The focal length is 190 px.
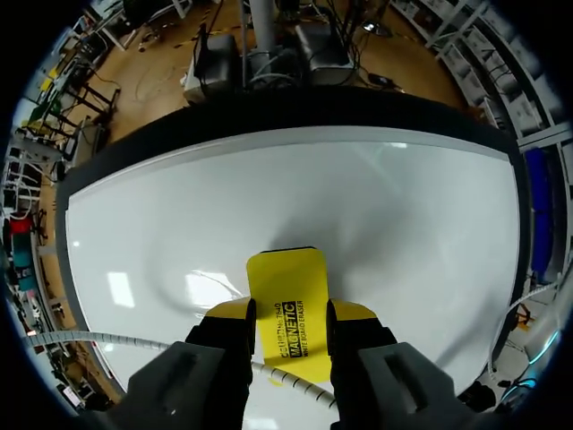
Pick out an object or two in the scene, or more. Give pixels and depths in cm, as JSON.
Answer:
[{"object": "flat yellow eraser", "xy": [287, 276], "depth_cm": 10.1}]

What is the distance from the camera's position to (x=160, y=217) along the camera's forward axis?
15.5 centimetres

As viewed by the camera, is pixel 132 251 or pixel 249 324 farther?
pixel 132 251

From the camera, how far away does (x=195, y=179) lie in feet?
0.513

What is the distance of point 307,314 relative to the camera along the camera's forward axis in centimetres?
9.8

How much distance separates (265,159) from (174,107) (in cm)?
128.4

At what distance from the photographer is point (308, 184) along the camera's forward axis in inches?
6.20

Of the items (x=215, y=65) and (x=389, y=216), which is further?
(x=215, y=65)

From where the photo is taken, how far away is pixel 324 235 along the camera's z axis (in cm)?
15.7

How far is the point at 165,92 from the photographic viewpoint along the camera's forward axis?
0.925 meters

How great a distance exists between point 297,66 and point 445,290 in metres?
1.041

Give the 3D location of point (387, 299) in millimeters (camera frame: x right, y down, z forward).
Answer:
(94, 79, 156)

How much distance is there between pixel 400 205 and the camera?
158mm

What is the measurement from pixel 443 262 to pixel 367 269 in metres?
0.103

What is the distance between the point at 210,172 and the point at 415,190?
19.8 centimetres

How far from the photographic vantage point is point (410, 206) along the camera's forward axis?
0.519ft

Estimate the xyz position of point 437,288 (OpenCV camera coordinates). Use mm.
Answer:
(167, 78, 157)

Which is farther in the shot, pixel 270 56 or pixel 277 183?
pixel 270 56
